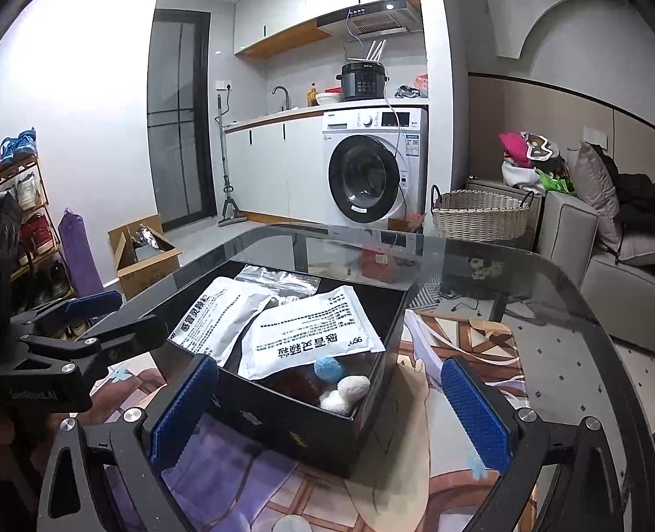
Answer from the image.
- foreground pick, pixel (291, 216) vs pixel (472, 375): Pixel (472, 375).
- pixel (540, 372) distance from lens: 0.646 metres.
- pixel (394, 212)–pixel (472, 375) distance: 1.358 metres.
- lens-to-pixel (97, 283) distance: 0.884 metres.
- measured depth of pixel (507, 347): 0.224 metres.
- depth at pixel (427, 117): 1.147 metres.
- pixel (394, 212) observed depth: 1.371 metres.
